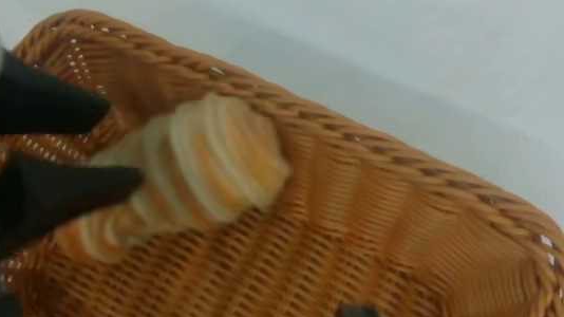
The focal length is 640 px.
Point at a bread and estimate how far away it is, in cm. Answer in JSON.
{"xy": [204, 168], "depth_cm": 30.8}
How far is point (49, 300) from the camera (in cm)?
38.7
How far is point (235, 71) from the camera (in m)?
0.317
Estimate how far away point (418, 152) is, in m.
0.284
